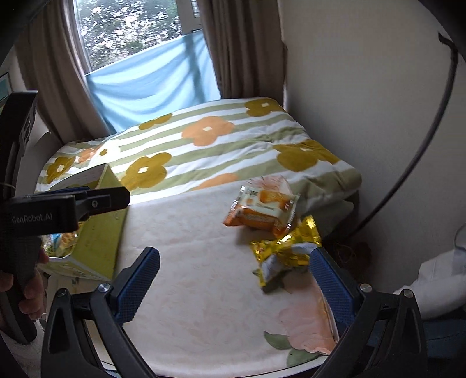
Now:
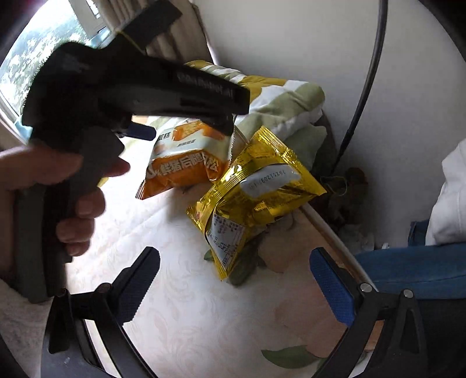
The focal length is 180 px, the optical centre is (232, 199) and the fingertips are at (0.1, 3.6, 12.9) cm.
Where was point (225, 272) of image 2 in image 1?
[265, 283]
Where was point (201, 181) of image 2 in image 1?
[266, 230]
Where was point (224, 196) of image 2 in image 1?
[281, 248]
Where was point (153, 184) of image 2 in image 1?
[237, 220]
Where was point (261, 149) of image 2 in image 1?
[306, 231]
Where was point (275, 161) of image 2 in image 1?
[310, 240]
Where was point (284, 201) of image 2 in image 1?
[307, 259]
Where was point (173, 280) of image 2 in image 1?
[229, 278]
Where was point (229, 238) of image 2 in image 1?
[274, 267]
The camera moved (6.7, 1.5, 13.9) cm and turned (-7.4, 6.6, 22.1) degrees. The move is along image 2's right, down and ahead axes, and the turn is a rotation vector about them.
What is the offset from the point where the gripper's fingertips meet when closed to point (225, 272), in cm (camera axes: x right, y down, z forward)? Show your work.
Same point in image 1: (265, 283)
Lens distortion: too large to triangulate
Depth by eye ≈ 14.9 cm
Right of the camera ≈ -0.6 cm
Down from the camera ≈ 6.5 cm
From the fingertips = (right, down, depth) − fingertips = (-0.6, 6.5, 14.9) − (0.1, 3.6, 12.9) = (-0.7, 2.9, 2.0) cm
Between the fingers? no
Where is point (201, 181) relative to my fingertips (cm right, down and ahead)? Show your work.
Same point in image 1: (266, 230)
Lens distortion: small
Without the rotation = (266, 230) rotated by (7.4, -6.6, -22.1) degrees = (250, 196)
Shift in x = 250 − 201 = 49 px
Pixels from centre = 250 − 232 = 18 px
Depth = (focal length × move right − pixels from centre × move ahead) / shift = (180 × 6.7 − 18 × 13.9) / 49 = (1206 − 250.2) / 49 = 955.8 / 49 = 19.5 cm
Right of the camera = (x − centre x) × depth / focal length = (201 − 232) × 19.5 / 180 = -3.4 cm
Down from the camera = (y − centre y) × depth / focal length = (181 − 199) × 19.5 / 180 = -1.9 cm
From the fingertips = (right, down, depth) − fingertips = (-3.4, -1.9, 19.5) − (0.1, 3.6, 12.9) = (-3.5, -5.5, 6.6) cm
Between the fingers? no
